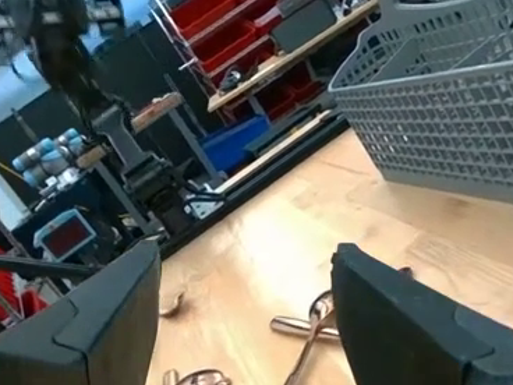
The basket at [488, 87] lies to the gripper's right.
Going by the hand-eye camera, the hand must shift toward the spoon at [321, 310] down.
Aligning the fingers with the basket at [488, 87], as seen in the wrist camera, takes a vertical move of 0.007 meters up.
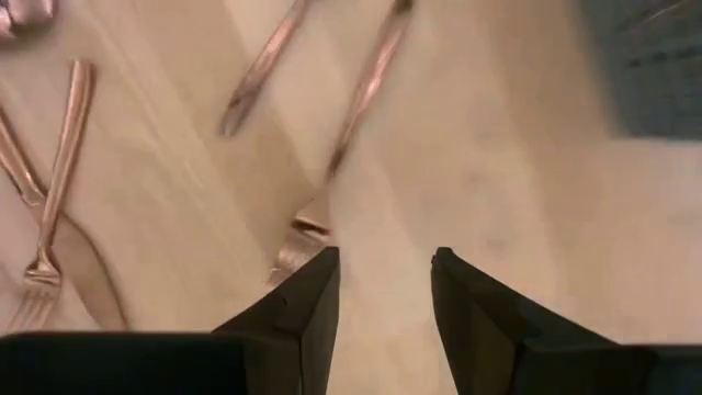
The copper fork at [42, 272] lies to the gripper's left.
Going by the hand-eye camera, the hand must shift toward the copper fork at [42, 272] down.
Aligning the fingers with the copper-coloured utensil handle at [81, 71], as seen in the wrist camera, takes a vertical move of 0.054 meters up.
